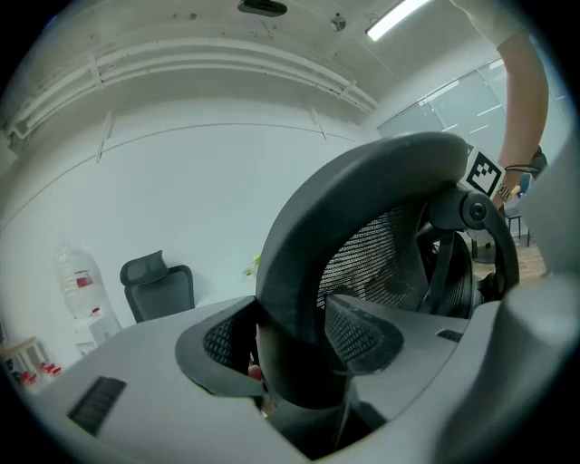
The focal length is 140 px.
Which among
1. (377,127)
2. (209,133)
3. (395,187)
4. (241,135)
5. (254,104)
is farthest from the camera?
(377,127)

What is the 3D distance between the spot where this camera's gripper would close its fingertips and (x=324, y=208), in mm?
72

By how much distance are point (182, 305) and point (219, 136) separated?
1502mm

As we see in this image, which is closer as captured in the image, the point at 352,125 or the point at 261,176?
the point at 261,176

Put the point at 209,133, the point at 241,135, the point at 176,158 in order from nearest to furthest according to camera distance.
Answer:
1. the point at 176,158
2. the point at 209,133
3. the point at 241,135

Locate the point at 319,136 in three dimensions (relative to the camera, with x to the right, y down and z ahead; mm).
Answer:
(428, -1393, 1811)

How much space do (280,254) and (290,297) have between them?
4.2cm

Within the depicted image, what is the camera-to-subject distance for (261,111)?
1.432m

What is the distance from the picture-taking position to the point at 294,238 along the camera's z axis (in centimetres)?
10.7

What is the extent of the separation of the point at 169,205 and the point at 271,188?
904mm

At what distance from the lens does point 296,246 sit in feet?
0.356

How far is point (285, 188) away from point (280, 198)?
13.6 centimetres

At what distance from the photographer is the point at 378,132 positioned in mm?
2358

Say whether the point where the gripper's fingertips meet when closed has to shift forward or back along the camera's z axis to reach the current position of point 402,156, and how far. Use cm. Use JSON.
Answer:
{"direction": "back", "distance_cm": 2.1}

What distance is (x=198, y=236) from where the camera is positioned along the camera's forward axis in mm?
936

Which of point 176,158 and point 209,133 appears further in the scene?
point 209,133

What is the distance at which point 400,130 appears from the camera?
1.988 metres

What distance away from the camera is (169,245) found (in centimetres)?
82.4

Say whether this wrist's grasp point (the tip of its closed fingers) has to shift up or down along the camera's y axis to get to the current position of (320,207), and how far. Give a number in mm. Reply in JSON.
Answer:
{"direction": "up", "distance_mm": 70}

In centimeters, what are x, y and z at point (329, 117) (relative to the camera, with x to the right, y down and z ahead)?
(72.1, -209.5, 210.6)

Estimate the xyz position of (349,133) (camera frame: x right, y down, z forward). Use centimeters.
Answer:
(115.6, -189.2, 227.9)

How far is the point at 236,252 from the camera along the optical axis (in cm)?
104.7

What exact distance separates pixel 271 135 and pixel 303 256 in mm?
1739

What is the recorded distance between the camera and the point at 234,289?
980mm

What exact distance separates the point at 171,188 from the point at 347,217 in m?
1.317

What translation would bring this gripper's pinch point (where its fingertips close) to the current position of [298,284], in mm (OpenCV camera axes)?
(-1, -6, 4)

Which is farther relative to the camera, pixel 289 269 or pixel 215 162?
pixel 215 162
